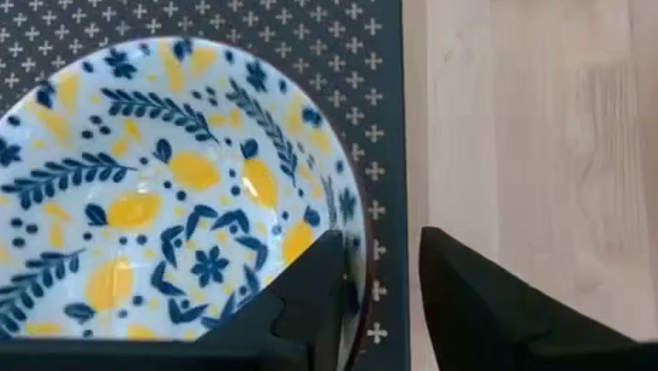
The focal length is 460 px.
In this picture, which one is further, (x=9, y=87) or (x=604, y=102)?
(x=9, y=87)

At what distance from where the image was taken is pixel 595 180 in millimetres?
307

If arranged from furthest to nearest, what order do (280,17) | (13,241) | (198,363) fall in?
1. (280,17)
2. (13,241)
3. (198,363)

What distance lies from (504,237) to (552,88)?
0.110 m

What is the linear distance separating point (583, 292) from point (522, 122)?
0.120 m

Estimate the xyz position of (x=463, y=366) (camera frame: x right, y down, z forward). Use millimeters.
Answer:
(23, 31, 78)

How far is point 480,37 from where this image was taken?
0.327m

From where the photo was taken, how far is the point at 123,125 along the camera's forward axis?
0.150 metres

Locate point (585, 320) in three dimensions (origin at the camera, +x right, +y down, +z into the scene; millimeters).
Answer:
(35, 18, 62)

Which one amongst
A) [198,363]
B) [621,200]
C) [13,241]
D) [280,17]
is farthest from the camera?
[280,17]

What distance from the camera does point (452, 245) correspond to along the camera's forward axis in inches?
3.60

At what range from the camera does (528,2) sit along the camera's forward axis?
0.325 metres

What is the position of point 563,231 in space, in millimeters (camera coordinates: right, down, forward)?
(157, 31, 306)

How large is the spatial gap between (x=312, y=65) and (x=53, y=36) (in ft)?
0.738

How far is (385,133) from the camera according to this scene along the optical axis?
32.8 cm

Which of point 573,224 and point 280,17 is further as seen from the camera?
point 280,17

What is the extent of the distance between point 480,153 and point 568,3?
4.98 inches

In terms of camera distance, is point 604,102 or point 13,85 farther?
point 13,85

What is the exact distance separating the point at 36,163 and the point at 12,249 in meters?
0.028

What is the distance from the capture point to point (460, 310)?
0.255 ft

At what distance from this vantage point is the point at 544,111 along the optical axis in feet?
1.036

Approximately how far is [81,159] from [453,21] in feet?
0.895

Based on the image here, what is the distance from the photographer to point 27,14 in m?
0.385
